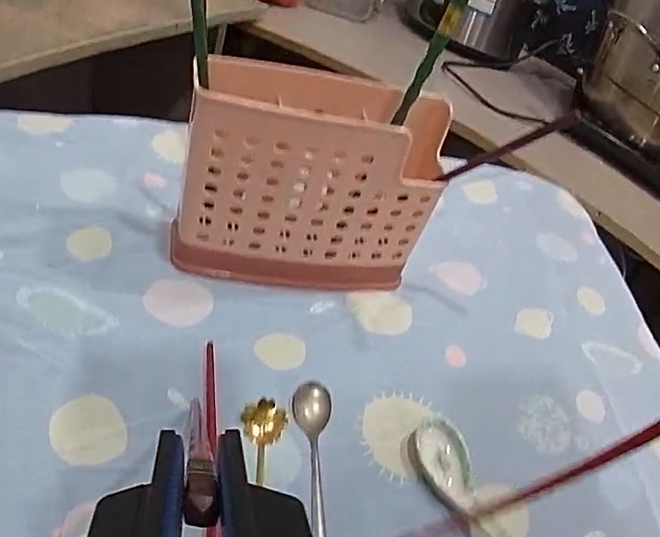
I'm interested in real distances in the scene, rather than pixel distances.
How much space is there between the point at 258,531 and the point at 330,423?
281 mm

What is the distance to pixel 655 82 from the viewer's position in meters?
0.740

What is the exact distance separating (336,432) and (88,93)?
38.09 inches

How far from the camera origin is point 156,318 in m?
0.370

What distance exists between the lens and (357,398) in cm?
37.4

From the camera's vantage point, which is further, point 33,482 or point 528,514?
point 528,514

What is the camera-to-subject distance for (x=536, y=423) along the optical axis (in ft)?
1.316

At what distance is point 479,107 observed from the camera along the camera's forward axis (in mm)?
812

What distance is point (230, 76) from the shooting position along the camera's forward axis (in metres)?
0.372

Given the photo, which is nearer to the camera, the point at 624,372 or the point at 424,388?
the point at 424,388

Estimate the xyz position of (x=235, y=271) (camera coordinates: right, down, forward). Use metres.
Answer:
(-0.070, 0.002, 0.419)

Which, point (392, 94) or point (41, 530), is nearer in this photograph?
point (41, 530)

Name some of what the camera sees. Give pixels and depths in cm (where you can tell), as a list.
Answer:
- dark chopstick (196, 447)
- soup spoon (454, 470): 35.1 cm
- utensil holder (297, 189): 37.6 cm
- flower-headed spoon (263, 429): 32.8 cm

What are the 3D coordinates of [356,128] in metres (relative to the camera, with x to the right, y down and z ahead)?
(0.019, -0.086, 0.346)

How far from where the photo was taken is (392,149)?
1.196ft

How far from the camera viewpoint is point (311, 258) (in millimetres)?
422

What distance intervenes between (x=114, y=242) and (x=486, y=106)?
626 millimetres

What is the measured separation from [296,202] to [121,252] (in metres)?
0.136
